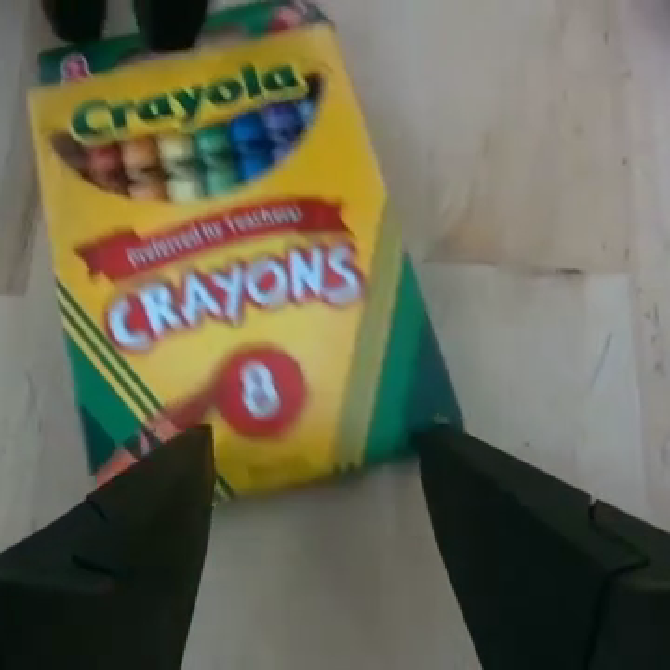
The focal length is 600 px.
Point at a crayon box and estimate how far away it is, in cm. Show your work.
Pixel: (246, 324)
Edges: (185, 52), (285, 485)
Apparent span = sqrt((285 - 185)**2 + (485 - 52)**2) = 444 px
Real span ~ 9.1 cm
Depth = focal length * real span / apparent span = 600 * 9.1 / 444 = 12.3 cm
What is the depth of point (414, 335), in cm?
11.4
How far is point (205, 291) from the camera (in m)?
0.113
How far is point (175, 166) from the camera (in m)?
0.120
